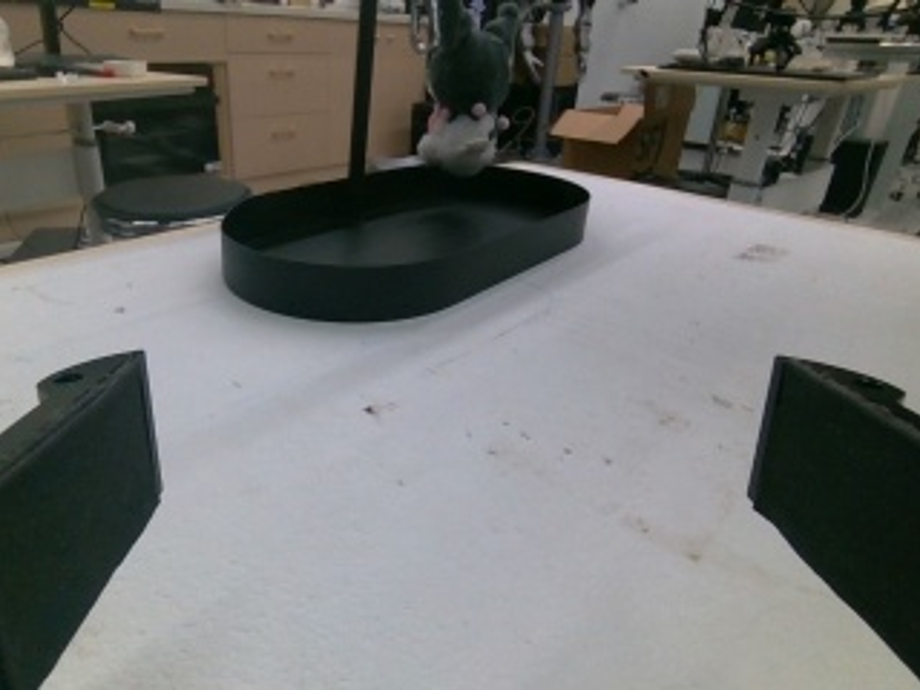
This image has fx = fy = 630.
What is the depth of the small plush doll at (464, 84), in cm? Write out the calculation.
Real size: about 5.8 cm
Opposite edges: (430, 81), (507, 90)
Size in the image = sqrt((507 - 430)^2 + (90 - 81)^2) = 78 px
Distance = focal length * real size / size in the image = 630 * 5.8 / 78 = 46.8 cm
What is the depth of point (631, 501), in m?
0.202
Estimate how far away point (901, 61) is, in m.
1.759
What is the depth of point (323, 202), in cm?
44.5
